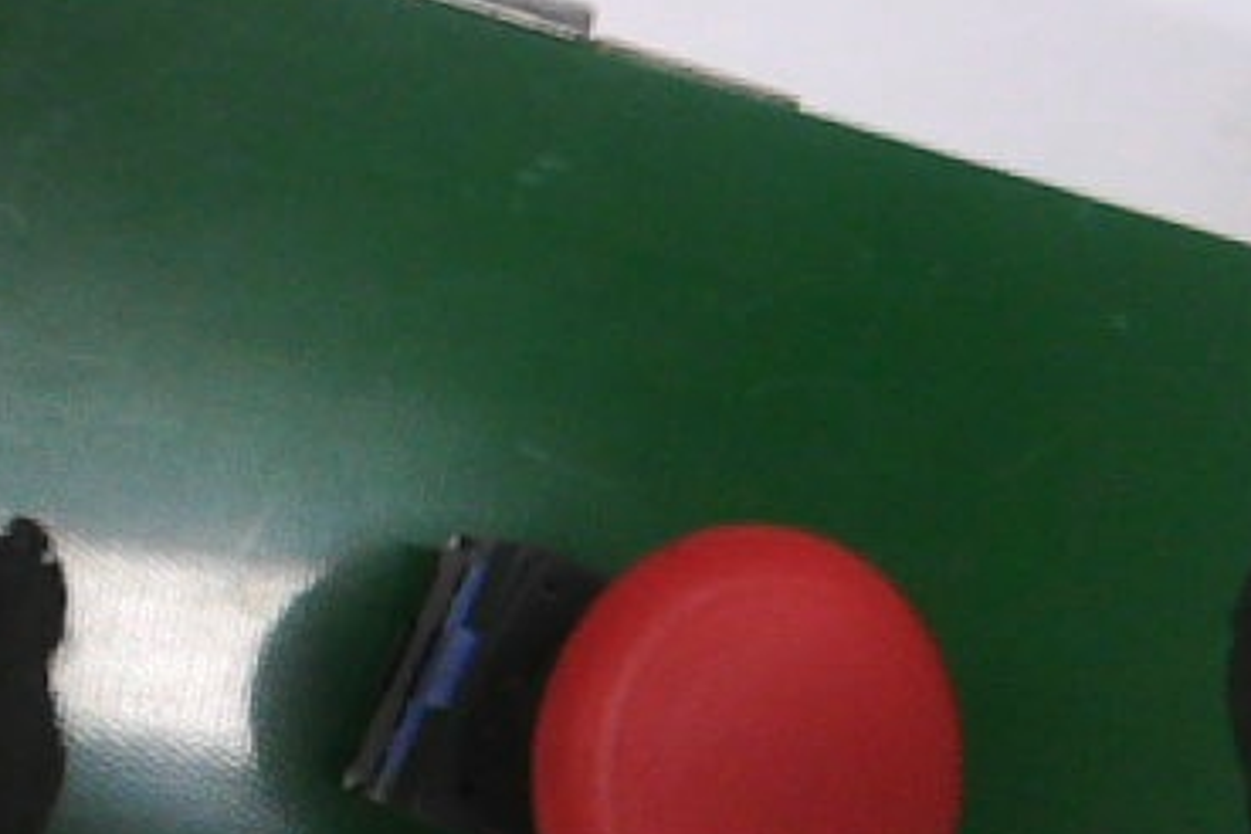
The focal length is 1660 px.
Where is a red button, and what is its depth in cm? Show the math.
Location: (750, 747)
Endpoints: (533, 771), (961, 771)
Span in pixels = 961 - 533 = 428 px
Actual span ≈ 4.1 cm
Distance from the camera = focal length · actual span / span in pixels = 1660 · 4.1 / 428 = 15.9 cm
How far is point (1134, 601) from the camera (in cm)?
23.9
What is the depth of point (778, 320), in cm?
22.6
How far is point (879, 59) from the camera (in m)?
0.323
